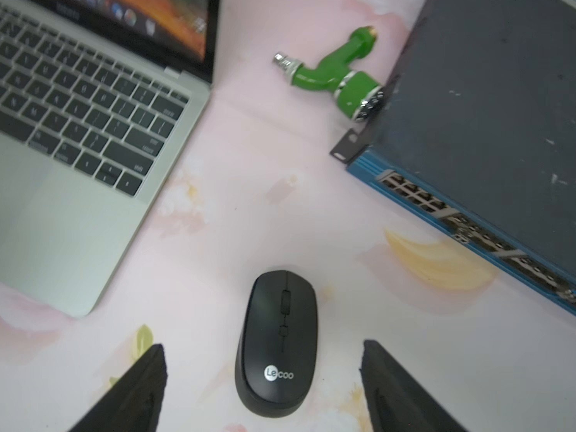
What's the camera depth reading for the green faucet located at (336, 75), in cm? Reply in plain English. The camera sees the green faucet located at (336, 75) at a depth of 26.0 centimetres.
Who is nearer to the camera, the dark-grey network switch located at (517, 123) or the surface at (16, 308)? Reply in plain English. The nearer to the camera, of the dark-grey network switch located at (517, 123) and the surface at (16, 308), is the surface at (16, 308).
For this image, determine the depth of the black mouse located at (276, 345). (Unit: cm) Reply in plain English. The scene depth at the black mouse located at (276, 345) is 19.5 centimetres.
